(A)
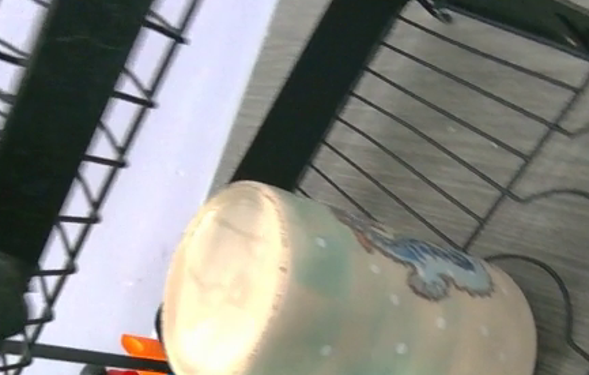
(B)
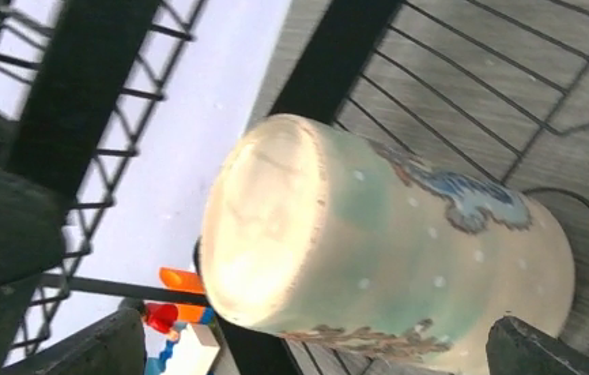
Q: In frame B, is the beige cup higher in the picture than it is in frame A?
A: yes
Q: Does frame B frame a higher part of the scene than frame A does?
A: no
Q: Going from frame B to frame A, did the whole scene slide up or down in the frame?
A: down
